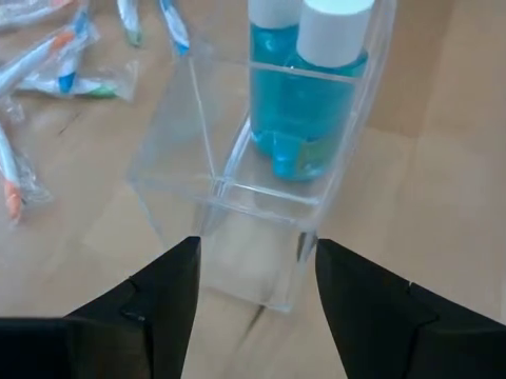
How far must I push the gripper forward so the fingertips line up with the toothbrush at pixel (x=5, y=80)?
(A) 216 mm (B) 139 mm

B

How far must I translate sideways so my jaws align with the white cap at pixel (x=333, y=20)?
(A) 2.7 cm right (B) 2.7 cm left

A

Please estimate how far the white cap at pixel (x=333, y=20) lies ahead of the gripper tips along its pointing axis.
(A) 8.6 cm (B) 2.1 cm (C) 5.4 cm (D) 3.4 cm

D

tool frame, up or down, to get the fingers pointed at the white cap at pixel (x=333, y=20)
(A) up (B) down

A

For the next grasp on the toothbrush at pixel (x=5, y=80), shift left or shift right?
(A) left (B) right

A

